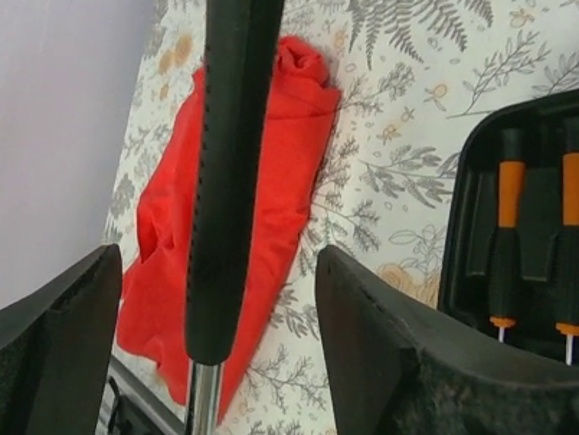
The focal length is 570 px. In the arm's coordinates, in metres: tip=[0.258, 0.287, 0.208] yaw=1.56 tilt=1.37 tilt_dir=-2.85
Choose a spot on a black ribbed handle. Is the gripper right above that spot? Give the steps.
Black ribbed handle: at (245, 9)
Spot straight below the gripper: (217, 259)
Offset right in the picture ~ 0.049 m
Offset up in the picture ~ 0.038 m
Picture right, in the arm's axes = (cos(yaw), sin(yaw)) = (cos(1.56), sin(1.56)) = (0.011, 1.000)
Picture up, in the arm's axes = (-sin(yaw), cos(yaw)) = (-1.000, 0.011)
Move = offset right * picture right + offset up * picture up = 0.049 * (0.011, 1.000) + 0.038 * (-1.000, 0.011) = (-0.037, 0.049) m
Goal = tip + move = (0.258, 0.287) + (-0.037, 0.049) = (0.221, 0.336) m
Length of the move = sqrt((-0.037)**2 + 0.049**2) = 0.061 m
Lined up (within 0.02 m)? 0.061 >= 0.02, so no
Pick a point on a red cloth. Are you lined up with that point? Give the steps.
Red cloth: at (303, 102)
Spot straight below the gripper: (217, 259)
Offset right in the picture ~ -0.142 m, ignoring height (the point only appears right of the landing spot because of the viewpoint)
Offset up in the picture ~ 0.156 m
Picture right, in the arm's axes = (cos(yaw), sin(yaw)) = (cos(1.56), sin(1.56)) = (0.011, 1.000)
Picture up, in the arm's axes = (-sin(yaw), cos(yaw)) = (-1.000, 0.011)
Move = offset right * picture right + offset up * picture up = -0.142 * (0.011, 1.000) + 0.156 * (-1.000, 0.011) = (-0.158, -0.140) m
Goal = tip + move = (0.258, 0.287) + (-0.158, -0.140) = (0.100, 0.147) m
Length of the move = sqrt((-0.158)**2 + (-0.140)**2) = 0.211 m
Lined up (within 0.02 m)? 0.211 >= 0.02, so no
